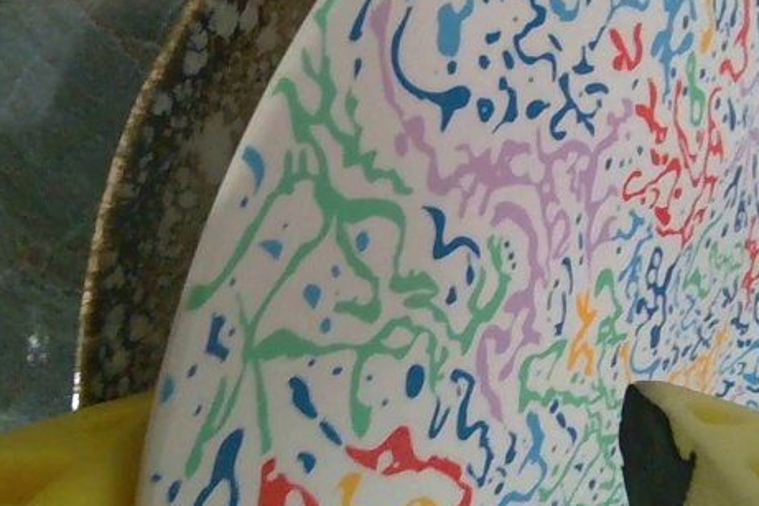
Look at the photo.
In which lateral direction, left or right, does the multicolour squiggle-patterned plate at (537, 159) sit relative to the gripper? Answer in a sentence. The multicolour squiggle-patterned plate at (537, 159) is positioned to the gripper's right.
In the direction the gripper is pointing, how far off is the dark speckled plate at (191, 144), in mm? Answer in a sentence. Measured along the approach axis, the fingertips are short of the dark speckled plate at (191, 144) by 13 millimetres.
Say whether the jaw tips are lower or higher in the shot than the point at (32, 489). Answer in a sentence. The jaw tips are higher in the shot.
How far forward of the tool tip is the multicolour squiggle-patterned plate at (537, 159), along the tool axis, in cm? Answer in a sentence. The fingertips would come level with the multicolour squiggle-patterned plate at (537, 159) after a forward move of 4.1 centimetres.
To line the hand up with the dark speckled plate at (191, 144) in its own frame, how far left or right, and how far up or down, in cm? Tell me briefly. It's 3.0 centimetres left and 3.7 centimetres up.
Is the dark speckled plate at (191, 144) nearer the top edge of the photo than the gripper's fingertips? Yes.
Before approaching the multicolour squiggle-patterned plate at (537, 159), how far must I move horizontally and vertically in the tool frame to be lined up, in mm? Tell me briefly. You'd move 24 millimetres right and 23 millimetres up.
